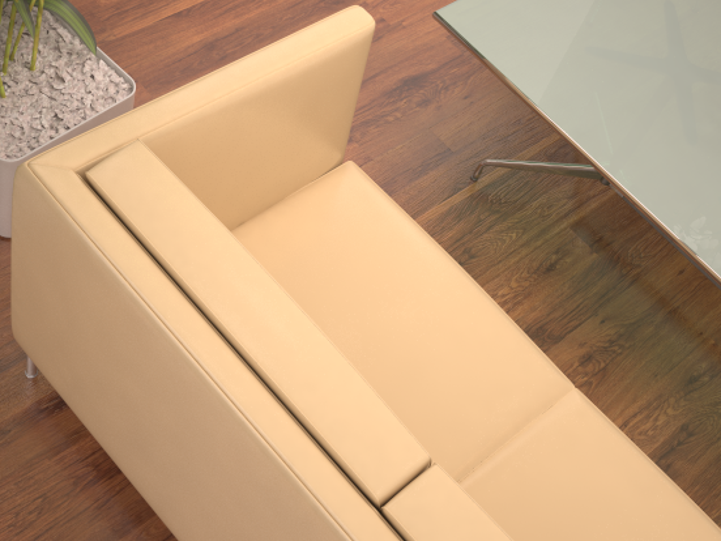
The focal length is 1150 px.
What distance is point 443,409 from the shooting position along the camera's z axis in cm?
244

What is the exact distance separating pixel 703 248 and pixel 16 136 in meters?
1.63

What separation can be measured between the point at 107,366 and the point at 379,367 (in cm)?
59

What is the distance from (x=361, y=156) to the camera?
11.0 ft

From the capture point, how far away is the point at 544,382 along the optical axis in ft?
8.37

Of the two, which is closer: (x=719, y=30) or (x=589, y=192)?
(x=719, y=30)

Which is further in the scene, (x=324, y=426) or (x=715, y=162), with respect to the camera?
(x=715, y=162)

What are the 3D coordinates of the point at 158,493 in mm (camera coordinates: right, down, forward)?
(-413, 455, 2318)

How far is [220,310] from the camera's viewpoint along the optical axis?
196cm

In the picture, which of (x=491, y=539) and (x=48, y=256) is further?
(x=48, y=256)

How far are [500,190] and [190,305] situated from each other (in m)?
1.64

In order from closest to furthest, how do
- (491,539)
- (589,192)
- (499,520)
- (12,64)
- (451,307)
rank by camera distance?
(491,539) < (499,520) < (451,307) < (12,64) < (589,192)

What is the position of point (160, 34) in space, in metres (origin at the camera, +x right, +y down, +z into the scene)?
(-0.59, -0.70, 3.44)

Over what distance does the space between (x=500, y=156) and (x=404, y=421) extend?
132 cm

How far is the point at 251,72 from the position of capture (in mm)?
2324

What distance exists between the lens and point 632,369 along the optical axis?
125 inches

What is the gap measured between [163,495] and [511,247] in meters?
1.40

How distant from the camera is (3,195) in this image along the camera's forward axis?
2.76 metres

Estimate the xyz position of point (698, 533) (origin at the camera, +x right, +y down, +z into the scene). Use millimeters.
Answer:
(703, 550, 2408)

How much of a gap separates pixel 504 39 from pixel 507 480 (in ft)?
3.78

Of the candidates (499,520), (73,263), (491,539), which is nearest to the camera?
(491,539)

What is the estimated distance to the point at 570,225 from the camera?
11.2 feet

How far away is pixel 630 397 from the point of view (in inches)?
122
